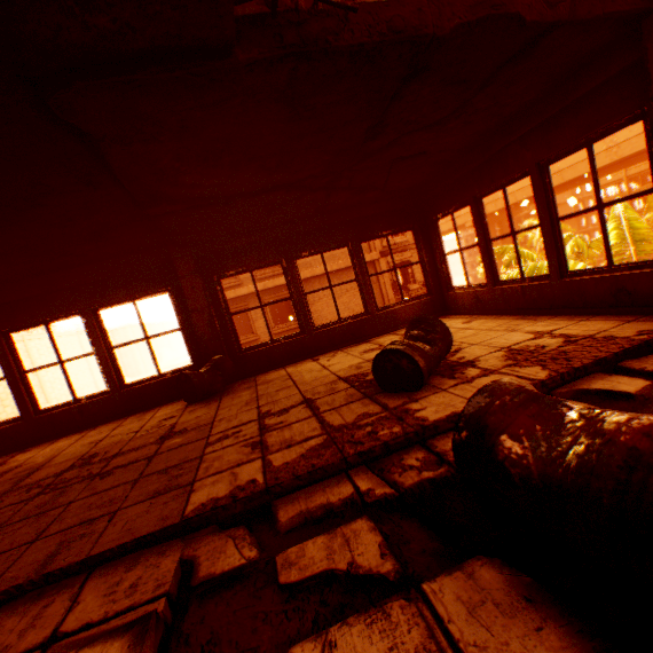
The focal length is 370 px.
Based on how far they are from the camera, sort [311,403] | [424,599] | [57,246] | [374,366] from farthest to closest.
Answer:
[57,246]
[311,403]
[374,366]
[424,599]

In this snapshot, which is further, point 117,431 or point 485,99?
point 117,431

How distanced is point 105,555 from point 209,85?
118 inches

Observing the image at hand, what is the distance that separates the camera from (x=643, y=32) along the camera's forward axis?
311 centimetres

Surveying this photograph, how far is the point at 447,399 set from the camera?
302 cm

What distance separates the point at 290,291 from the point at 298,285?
0.20 metres

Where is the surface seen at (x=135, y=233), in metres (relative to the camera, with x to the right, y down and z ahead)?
(-2.67, -1.30, 5.30)

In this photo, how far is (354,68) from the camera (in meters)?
2.68

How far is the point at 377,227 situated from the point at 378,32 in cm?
507

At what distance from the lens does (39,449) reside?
5836 millimetres

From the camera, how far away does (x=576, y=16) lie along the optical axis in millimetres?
2803

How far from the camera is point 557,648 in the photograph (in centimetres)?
105

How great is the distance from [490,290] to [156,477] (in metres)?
5.64

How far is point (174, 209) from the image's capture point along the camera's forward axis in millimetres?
4507

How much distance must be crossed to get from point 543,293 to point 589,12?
10.6 ft

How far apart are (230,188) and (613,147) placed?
4839 centimetres

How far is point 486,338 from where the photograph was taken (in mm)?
4695

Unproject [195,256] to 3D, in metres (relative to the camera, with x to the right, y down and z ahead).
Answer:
(-2.32, -1.24, 6.65)

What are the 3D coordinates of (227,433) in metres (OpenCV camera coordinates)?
(-1.03, 1.13, 3.84)

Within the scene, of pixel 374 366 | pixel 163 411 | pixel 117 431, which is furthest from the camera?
pixel 163 411

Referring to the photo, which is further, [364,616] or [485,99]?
[485,99]

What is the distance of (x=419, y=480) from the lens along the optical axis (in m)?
2.15

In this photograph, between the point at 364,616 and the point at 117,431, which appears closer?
the point at 364,616
